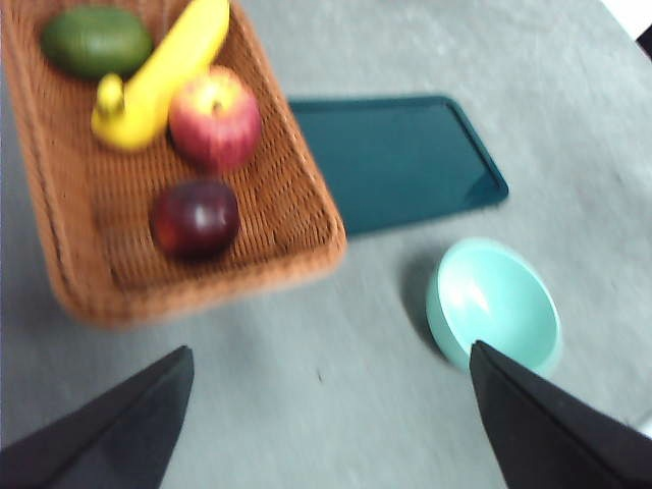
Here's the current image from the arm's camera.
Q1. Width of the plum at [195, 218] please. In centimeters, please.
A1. 6.7 cm

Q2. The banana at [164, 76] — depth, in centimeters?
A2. 36.9 cm

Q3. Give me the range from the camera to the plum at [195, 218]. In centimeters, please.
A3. 31.9 cm

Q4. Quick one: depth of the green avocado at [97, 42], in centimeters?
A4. 36.8 cm

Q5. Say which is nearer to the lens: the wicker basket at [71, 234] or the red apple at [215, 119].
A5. The wicker basket

